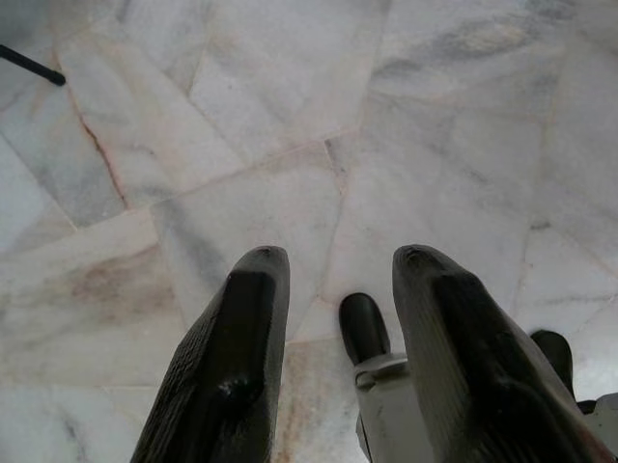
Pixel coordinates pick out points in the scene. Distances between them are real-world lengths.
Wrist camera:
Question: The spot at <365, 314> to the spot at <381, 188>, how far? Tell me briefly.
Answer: 221 millimetres or so.

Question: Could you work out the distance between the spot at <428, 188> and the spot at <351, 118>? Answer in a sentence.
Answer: It's about 191 millimetres.

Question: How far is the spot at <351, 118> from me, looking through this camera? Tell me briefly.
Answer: Maybe 719 millimetres.

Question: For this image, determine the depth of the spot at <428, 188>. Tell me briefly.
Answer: 683 millimetres, roughly.

